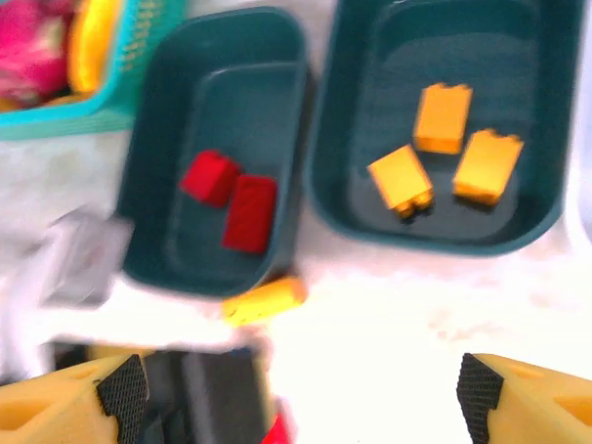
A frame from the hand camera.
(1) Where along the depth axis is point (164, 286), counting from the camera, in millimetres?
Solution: 298 mm, roughly.
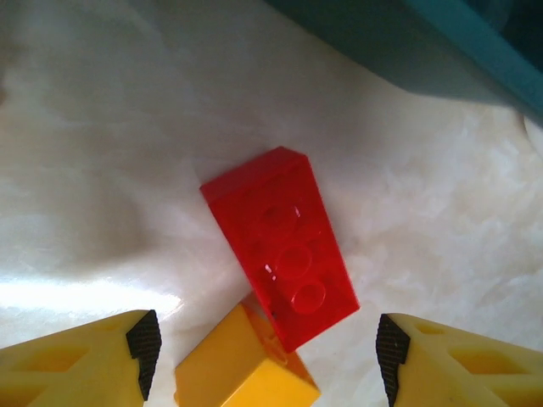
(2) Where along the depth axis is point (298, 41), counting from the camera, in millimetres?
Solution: 108 mm, roughly.
